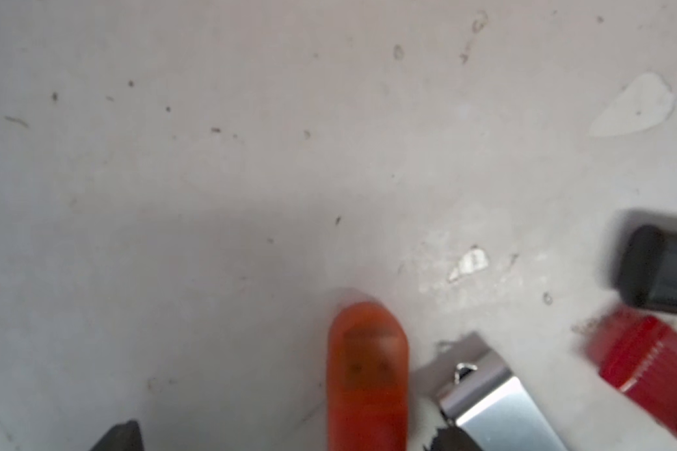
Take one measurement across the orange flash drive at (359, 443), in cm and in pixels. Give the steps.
Real span ≈ 1.7 cm
Edges: (327, 443), (407, 443)
Span in the image = 407 - 327 = 80 px
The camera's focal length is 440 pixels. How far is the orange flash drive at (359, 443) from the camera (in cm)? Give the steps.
Depth = focal length × real span / span in the image = 440 × 1.7 / 80 = 9.3 cm
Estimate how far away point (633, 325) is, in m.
0.10
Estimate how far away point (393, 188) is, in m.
0.09
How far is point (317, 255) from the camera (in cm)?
9.6
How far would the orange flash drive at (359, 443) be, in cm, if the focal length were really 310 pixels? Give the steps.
Depth = focal length × real span / span in the image = 310 × 1.7 / 80 = 6.6 cm
